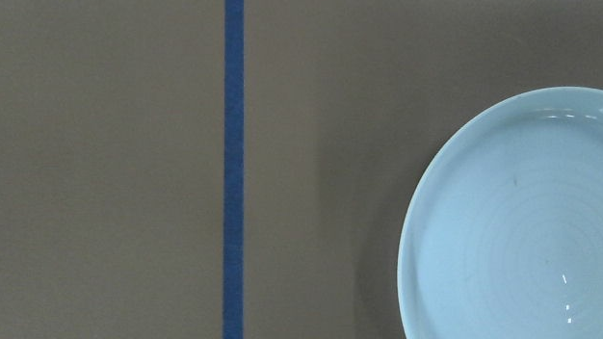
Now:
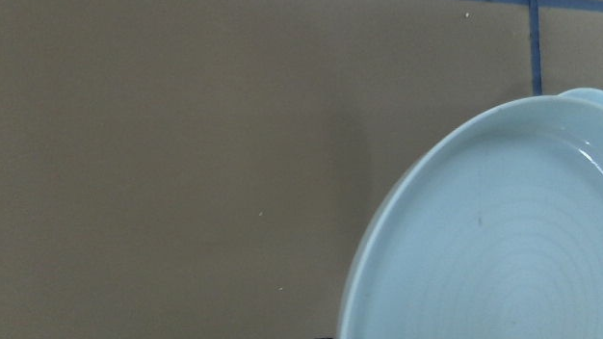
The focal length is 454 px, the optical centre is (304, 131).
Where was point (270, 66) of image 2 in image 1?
out of view
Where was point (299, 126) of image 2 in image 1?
out of view
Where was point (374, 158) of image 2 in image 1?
out of view
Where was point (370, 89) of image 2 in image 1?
out of view
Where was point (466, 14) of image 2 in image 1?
out of view
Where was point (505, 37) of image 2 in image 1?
out of view
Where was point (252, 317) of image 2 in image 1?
out of view
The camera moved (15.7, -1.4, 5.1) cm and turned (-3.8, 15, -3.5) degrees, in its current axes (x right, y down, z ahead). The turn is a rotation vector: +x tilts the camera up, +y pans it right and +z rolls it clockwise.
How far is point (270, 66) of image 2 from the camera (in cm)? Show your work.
In image 1: out of view, so can't triangulate
Depth by eye ≈ 25.3 cm
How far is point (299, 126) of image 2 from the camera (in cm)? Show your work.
In image 1: out of view, so can't triangulate
Depth by eye ≈ 25.8 cm
